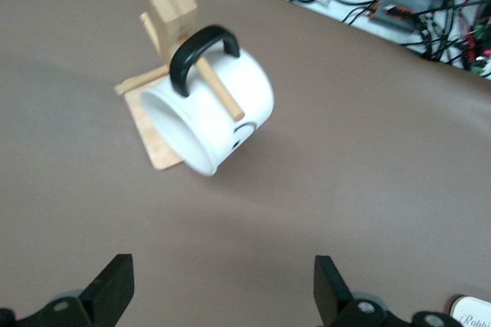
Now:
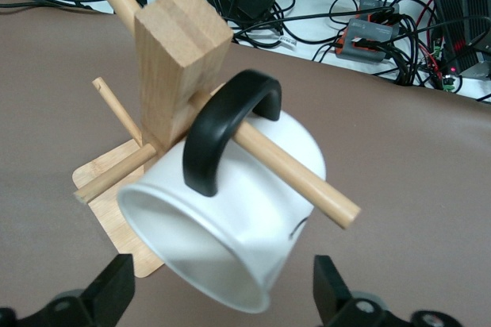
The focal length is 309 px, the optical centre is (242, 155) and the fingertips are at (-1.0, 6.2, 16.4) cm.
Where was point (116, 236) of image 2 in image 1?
[146, 135]
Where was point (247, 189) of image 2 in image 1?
[204, 97]
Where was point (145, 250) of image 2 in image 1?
[165, 149]
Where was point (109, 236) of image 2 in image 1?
[141, 134]
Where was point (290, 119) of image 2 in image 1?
[250, 60]
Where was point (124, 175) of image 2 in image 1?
[145, 83]
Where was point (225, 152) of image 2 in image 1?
[191, 73]
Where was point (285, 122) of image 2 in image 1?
[242, 61]
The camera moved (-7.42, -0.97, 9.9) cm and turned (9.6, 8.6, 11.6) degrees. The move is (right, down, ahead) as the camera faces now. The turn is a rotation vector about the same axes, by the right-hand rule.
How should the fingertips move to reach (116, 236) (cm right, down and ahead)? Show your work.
Match in image 1: (146, 135)
Lens distortion: small
With the camera's turn undone = (146, 135) rotated by (-9.6, -8.6, -11.6) degrees = (94, 213)
Disparity in y = 213 − 236 = -23 px
Pixels from centre = 213 − 155 = 58 px
Depth = (focal length × move down − pixels from centre × move ahead) ÷ disparity = (309 × (-0.97) − 58 × 9.9) ÷ (-23) = (-299.73 − 574.2) ÷ (-23) = -873.93 ÷ (-23) = 38.0 cm
Right of the camera ≈ -15.7 cm
Down from the camera ≈ 10.0 cm
From the fingertips = (right, down, depth) − fingertips = (-15.7, 10.0, 38.0) − (-1.0, 6.2, 16.4) = (-14.7, 3.8, 21.6) cm
Is that point where the fingertips would close? no
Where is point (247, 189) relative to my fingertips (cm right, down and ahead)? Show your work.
Match in image 1: (204, 97)
Lens distortion: small
With the camera's turn undone = (204, 97) rotated by (-9.6, -8.6, -11.6) degrees = (151, 162)
Disparity in x = 151 − 247 = -96 px
Pixels from centre = 151 − 242 = -91 px
Depth = (focal length × move right − pixels from centre × move ahead) ÷ disparity = (309 × (-7.42) − (-91) × 9.9) ÷ (-96) = (-2292.78 − (-900.9)) ÷ (-96) = -1391.88 ÷ (-96) = 14.5 cm
Right of the camera = (x − centre x) × depth ÷ focal length = (247 − 242) × 14.5 ÷ 309 = 0.2 cm
Down from the camera = (y − centre y) × depth ÷ focal length = (189 − 155) × 14.5 ÷ 309 = 1.6 cm
From the fingertips = (right, down, depth) − fingertips = (0.2, 1.6, 14.5) − (-1.0, 6.2, 16.4) = (1.2, -4.6, -1.9) cm
Is that point where the fingertips would close? no
